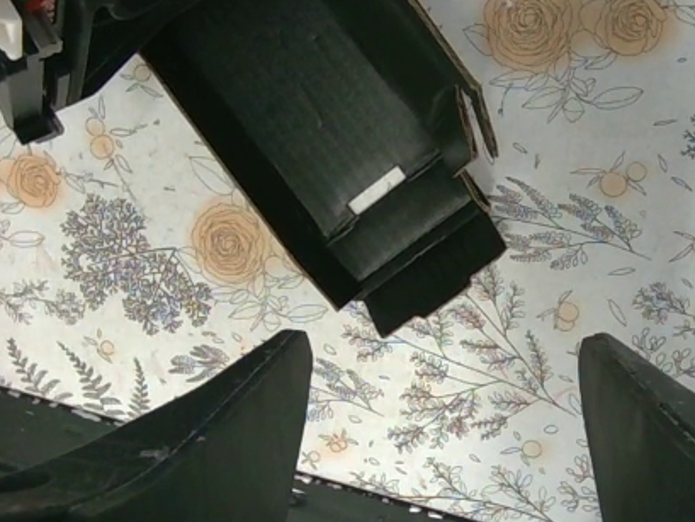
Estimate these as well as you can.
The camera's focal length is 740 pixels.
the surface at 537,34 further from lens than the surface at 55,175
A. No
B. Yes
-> A.
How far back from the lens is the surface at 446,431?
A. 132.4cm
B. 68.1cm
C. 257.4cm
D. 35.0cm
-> D.
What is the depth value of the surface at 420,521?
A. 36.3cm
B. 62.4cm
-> A.
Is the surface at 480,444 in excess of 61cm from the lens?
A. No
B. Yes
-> A.
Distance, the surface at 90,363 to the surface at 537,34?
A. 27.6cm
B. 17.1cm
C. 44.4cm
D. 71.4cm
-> A.
